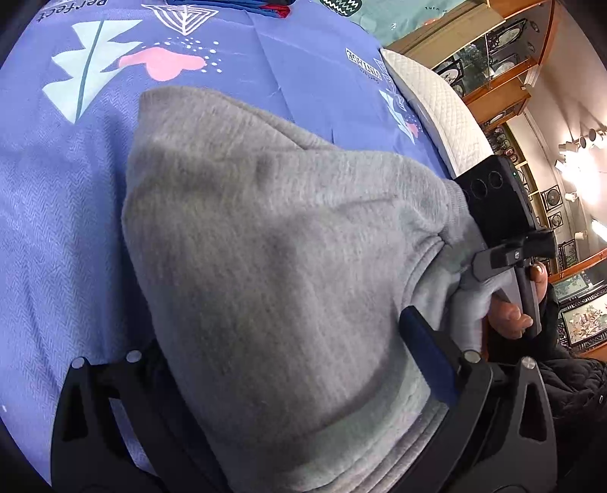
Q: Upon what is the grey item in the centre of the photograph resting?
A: The grey item is resting on a blue printed bed cover.
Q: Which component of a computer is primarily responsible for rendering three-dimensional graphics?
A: The graphics processing unit
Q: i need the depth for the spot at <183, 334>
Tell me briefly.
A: Its depth is about 0.072 meters.
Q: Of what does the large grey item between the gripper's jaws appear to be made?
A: Soft knitted fabric
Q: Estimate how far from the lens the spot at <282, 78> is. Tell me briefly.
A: 0.222 meters from the camera.
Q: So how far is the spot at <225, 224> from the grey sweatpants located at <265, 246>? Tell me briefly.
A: About 0.017 meters.
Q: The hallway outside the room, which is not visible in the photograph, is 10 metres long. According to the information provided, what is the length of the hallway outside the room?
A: 10 metres
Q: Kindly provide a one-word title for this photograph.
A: Laundry
